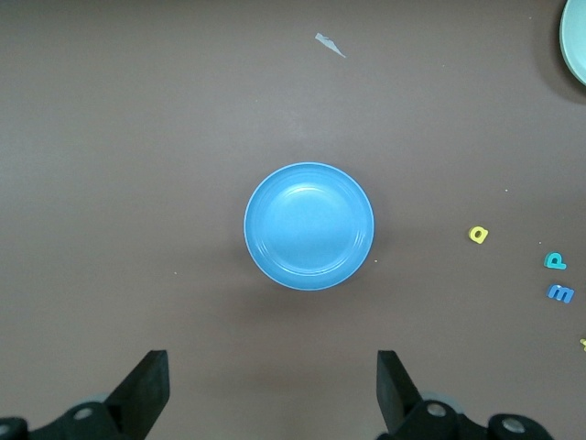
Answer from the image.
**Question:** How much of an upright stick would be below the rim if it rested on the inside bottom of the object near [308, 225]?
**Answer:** Approx. 1.8 centimeters

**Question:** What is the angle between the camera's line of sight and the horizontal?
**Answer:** Approx. 83°

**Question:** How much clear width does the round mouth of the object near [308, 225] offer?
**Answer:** Approx. 18.6 centimeters

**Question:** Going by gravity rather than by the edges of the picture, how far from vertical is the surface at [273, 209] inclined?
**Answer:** Approx. 80°

